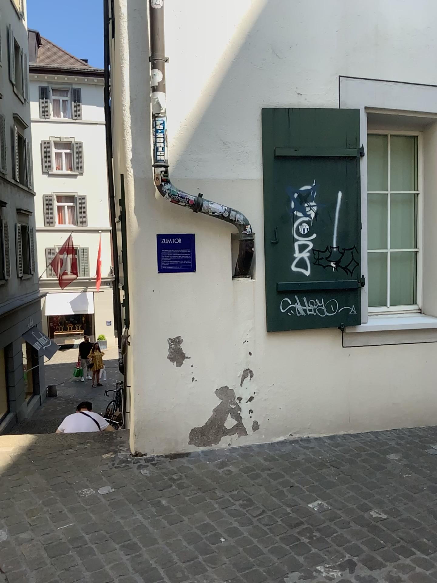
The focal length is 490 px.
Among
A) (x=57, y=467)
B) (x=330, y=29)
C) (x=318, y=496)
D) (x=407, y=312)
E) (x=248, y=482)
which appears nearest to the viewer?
(x=318, y=496)

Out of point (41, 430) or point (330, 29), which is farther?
point (41, 430)

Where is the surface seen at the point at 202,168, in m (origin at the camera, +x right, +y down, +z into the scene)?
(-0.12, -0.88, 3.52)

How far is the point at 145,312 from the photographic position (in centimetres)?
349

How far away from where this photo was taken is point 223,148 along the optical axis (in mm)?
3551

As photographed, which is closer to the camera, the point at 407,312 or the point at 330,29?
the point at 330,29

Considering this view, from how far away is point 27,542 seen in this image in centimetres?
243

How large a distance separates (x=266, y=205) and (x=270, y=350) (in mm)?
1105

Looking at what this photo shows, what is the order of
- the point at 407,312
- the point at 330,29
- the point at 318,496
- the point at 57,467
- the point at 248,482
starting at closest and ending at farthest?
the point at 318,496 < the point at 248,482 < the point at 57,467 < the point at 330,29 < the point at 407,312

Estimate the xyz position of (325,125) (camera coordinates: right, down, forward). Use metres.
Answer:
(0.80, -1.24, 3.66)

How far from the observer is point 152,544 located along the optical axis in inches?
95.4

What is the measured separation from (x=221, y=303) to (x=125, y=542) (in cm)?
172

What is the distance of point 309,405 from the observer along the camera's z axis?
3852mm

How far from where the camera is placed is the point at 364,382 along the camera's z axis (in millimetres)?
3971

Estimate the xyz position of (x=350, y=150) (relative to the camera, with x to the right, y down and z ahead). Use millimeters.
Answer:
(1003, -1066, 3717)

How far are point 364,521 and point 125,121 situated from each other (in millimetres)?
2949

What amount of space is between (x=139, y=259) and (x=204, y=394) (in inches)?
43.3

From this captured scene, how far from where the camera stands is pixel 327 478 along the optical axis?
3174 millimetres

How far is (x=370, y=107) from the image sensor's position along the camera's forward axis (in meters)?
3.82

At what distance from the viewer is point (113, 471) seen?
3295 millimetres

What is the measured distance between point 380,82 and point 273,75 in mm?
875

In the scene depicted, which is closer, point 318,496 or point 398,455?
point 318,496

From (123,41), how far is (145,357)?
7.27ft
